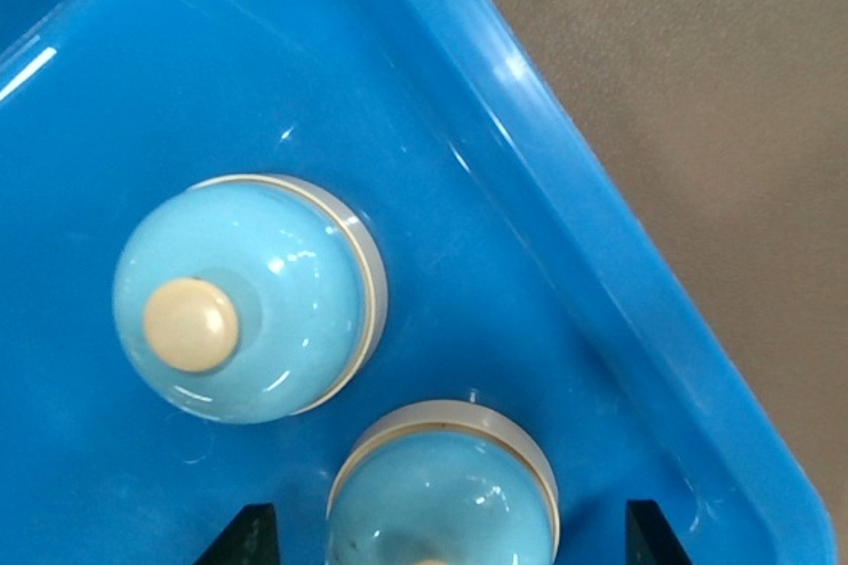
wrist cam up-down from the gripper axis to the blue tray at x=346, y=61 (cm; use signs: + is up): +12.1
the blue tray left/right from fingers (cm; use signs: + is right): -2.6
